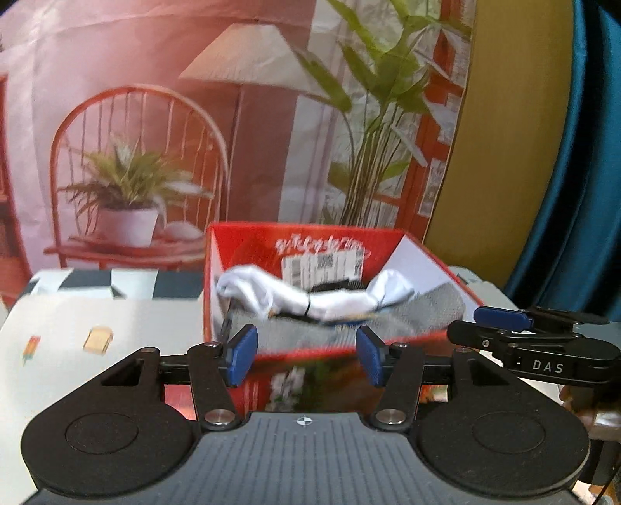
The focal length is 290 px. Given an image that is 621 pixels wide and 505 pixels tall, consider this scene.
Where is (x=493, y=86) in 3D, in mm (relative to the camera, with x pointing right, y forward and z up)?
(440, 483, 407)

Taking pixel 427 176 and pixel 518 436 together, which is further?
pixel 427 176

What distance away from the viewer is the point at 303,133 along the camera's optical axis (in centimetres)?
51.6

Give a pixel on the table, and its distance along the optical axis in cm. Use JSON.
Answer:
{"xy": [117, 330], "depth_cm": 32.1}

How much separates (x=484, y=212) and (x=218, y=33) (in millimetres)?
705

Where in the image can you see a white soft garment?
(330, 301)

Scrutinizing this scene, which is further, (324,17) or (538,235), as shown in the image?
(538,235)

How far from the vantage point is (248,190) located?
0.551m

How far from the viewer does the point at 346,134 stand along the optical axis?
534 mm

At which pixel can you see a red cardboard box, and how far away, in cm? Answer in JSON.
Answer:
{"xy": [407, 267], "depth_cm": 41.4}

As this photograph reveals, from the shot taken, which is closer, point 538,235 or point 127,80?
point 127,80

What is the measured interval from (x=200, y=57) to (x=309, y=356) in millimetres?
497

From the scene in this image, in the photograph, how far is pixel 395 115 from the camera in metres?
0.527

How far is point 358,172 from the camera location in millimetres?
581

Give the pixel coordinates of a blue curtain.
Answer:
[582,194]

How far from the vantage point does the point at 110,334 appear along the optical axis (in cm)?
31.2

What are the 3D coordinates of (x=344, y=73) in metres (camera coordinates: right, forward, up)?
(0.070, 0.465, 0.352)

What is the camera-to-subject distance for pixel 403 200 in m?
0.638

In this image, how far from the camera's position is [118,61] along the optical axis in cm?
34.1

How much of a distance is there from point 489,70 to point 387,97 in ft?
0.962

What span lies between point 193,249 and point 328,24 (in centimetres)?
53.3
